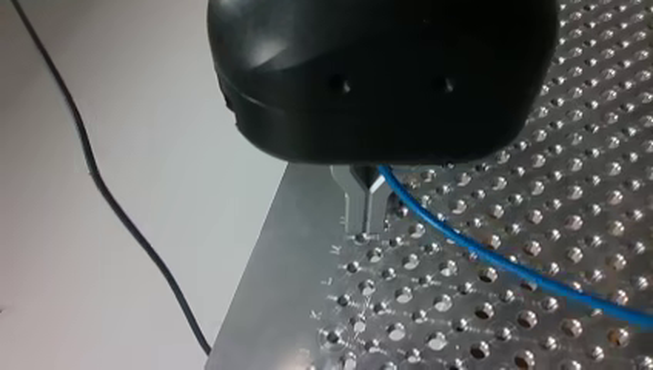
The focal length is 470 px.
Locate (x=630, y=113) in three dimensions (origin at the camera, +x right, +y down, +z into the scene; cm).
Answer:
(18.3, -5.3, 28.7)

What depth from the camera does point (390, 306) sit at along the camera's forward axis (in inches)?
9.64

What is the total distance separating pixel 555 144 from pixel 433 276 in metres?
0.115

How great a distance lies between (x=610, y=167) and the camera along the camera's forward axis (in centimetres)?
26.8

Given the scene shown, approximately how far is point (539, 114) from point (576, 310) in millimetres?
131

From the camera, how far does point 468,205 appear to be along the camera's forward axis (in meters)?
0.270

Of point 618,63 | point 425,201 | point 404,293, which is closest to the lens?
point 404,293

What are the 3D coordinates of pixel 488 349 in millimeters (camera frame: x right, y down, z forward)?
(75, 71, 224)

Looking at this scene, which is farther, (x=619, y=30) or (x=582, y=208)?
(x=619, y=30)

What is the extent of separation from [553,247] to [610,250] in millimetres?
27

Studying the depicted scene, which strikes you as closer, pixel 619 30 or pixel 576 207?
pixel 576 207

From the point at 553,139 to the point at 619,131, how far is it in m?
0.038

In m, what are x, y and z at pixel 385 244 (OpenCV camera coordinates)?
(0.031, 0.025, 0.266)

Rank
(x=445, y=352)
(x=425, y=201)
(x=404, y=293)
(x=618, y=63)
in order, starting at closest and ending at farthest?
(x=445, y=352) → (x=404, y=293) → (x=425, y=201) → (x=618, y=63)

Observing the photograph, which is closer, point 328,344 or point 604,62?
point 328,344

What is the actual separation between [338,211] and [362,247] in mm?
29

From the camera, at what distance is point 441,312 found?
23.8 cm

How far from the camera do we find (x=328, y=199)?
29.0 cm

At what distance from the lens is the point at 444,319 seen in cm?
23.6

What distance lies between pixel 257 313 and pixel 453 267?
0.356ft

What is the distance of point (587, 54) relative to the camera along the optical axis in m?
0.321

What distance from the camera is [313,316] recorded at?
24.9 centimetres

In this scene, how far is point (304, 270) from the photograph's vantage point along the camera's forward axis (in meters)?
0.265
